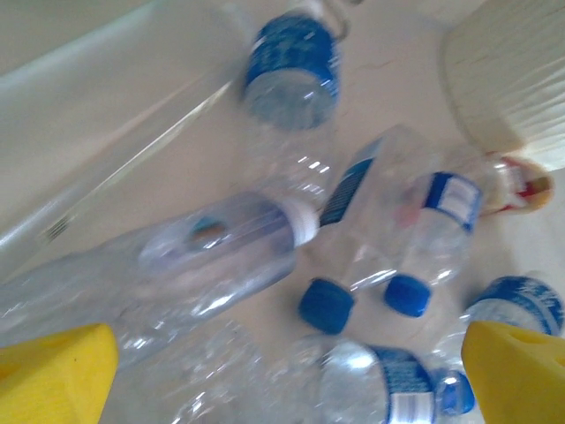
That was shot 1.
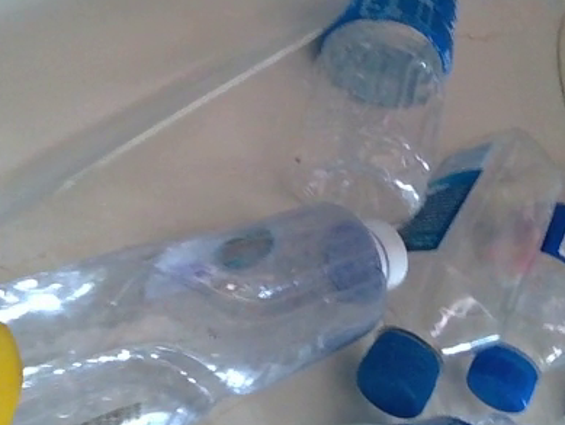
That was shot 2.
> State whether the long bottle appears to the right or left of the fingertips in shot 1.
Left.
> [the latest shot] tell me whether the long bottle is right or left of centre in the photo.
Left.
